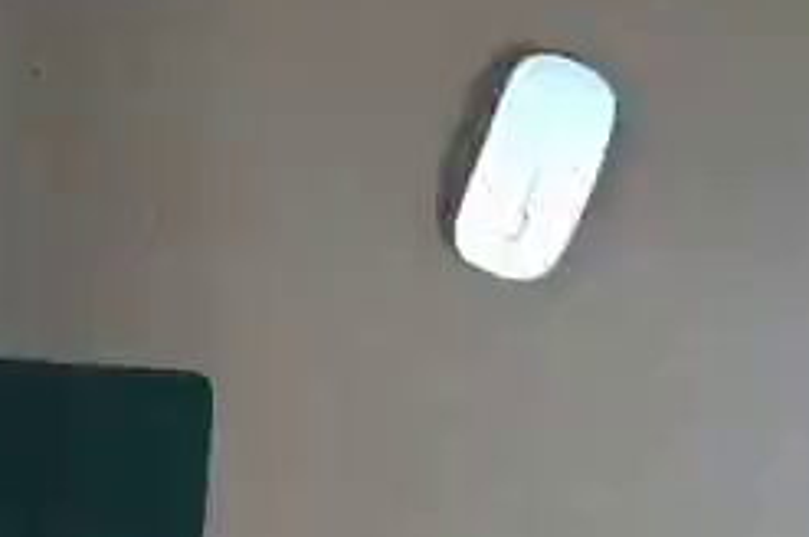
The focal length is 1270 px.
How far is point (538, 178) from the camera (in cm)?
62.1
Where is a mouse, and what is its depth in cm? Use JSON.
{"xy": [548, 135], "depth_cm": 62.1}
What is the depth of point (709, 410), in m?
0.652
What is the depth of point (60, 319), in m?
0.640
